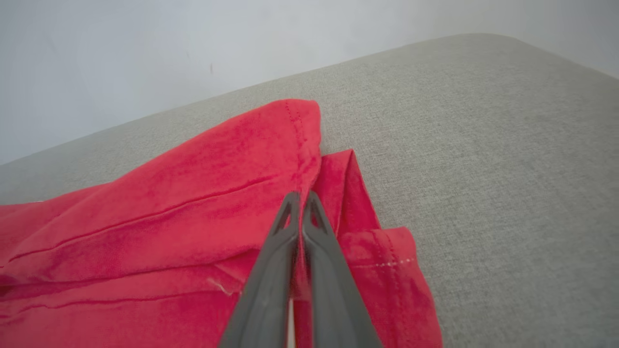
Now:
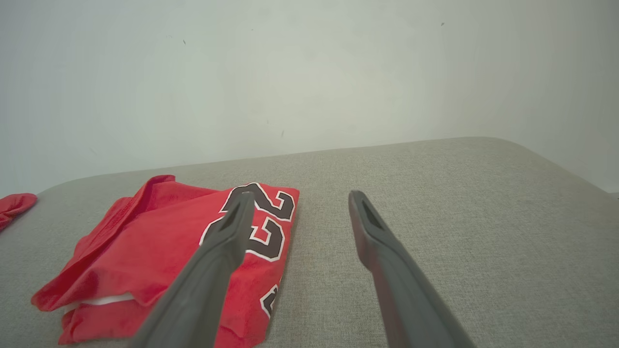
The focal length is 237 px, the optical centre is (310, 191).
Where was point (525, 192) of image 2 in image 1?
[535, 102]
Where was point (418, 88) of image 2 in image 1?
out of view
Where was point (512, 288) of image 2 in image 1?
[530, 291]
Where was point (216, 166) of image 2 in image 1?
[109, 131]
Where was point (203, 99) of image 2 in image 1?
[89, 40]
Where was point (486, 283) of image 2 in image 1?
[483, 285]
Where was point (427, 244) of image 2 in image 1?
[383, 219]
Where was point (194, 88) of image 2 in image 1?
[70, 25]
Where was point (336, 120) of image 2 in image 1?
[274, 39]
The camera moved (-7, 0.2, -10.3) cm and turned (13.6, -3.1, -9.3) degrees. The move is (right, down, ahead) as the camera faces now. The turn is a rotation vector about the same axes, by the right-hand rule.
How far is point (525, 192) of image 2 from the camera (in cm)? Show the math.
Match in image 1: (535, 102)
Lens distortion: too large to triangulate
Depth by eye ≈ 28.1 cm
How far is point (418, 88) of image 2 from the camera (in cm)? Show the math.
Match in image 1: out of view, so can't triangulate
Depth by eye ≈ 55.2 cm
